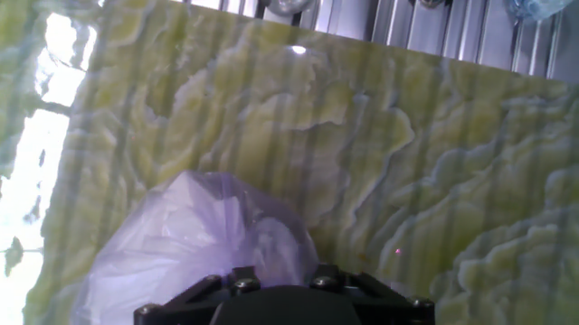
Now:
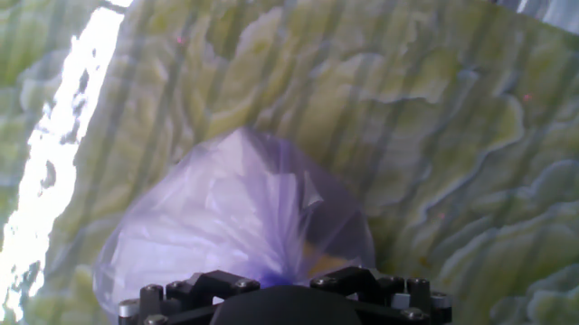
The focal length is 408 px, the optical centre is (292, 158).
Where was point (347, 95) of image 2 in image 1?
[271, 129]
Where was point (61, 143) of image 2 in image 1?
[24, 219]
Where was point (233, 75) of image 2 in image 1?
[174, 130]
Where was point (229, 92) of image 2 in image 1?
[172, 144]
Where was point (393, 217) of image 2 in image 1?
[330, 223]
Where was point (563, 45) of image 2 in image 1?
[425, 64]
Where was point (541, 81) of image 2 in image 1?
[416, 93]
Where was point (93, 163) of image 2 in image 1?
[56, 230]
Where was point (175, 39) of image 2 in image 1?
[120, 108]
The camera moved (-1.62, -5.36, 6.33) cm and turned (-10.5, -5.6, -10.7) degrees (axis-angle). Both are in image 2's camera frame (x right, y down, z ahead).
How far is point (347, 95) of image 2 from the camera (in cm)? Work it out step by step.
Same point in image 1: (271, 129)
Lens distortion: small
Corrected for the turn = (271, 129) rotated by (10.5, 5.6, 10.7) degrees = (324, 53)
Shift in y = 53 - 95 = -42 px
Pixels from centre = 53 - 158 = -105 px
Depth = (focal length * move down - pixels from centre * move ahead) / shift = (408 * (-5.36) - (-105) * 6.33) / (-42) = (-2186.88 - (-664.65)) / (-42) = -1522.23 / (-42) = 36.2 cm
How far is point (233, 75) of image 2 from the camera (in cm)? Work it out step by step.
Same point in image 1: (174, 130)
Lens distortion: small
Corrected for the turn = (174, 130) rotated by (10.5, 5.6, 10.7) degrees = (227, 37)
Shift in y = 37 - 75 = -38 px
Pixels from centre = 37 - 158 = -121 px
Depth = (focal length * move down - pixels from centre * move ahead) / shift = (408 * (-5.36) - (-121) * 6.33) / (-38) = (-2186.88 - (-765.93)) / (-38) = -1420.95 / (-38) = 37.4 cm
